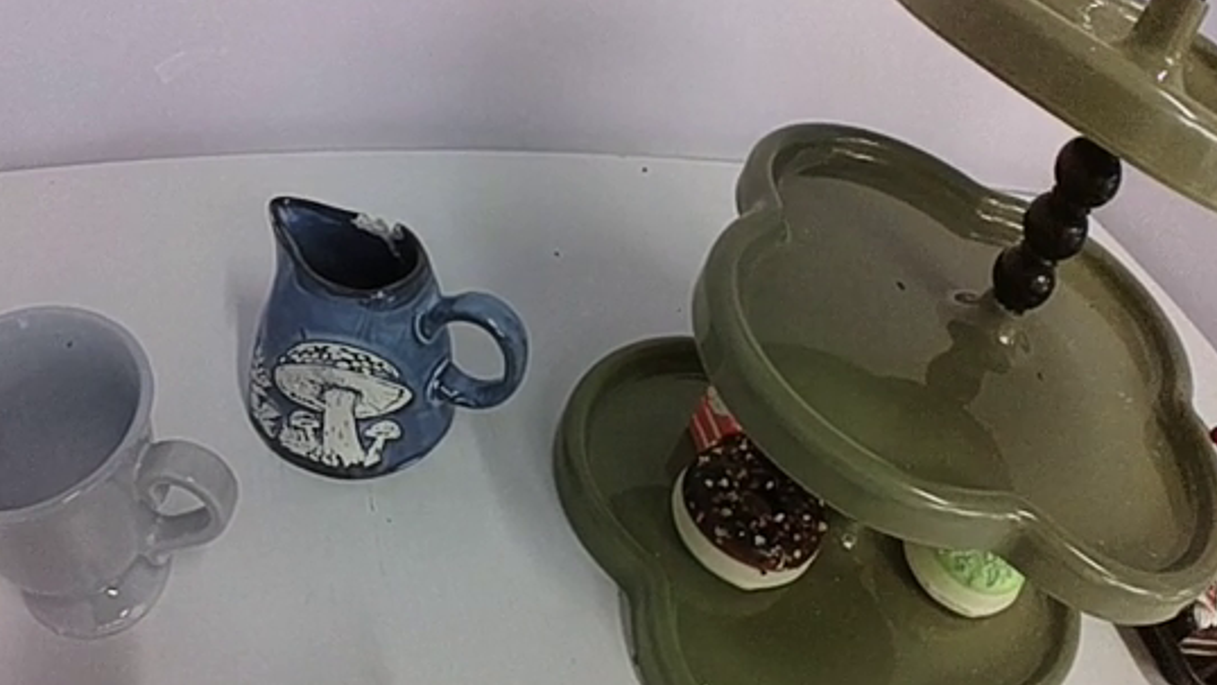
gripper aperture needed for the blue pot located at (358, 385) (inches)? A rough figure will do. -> 4 in
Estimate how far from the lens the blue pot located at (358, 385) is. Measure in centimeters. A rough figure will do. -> 29 cm
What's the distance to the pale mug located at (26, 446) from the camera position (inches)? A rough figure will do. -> 9 in
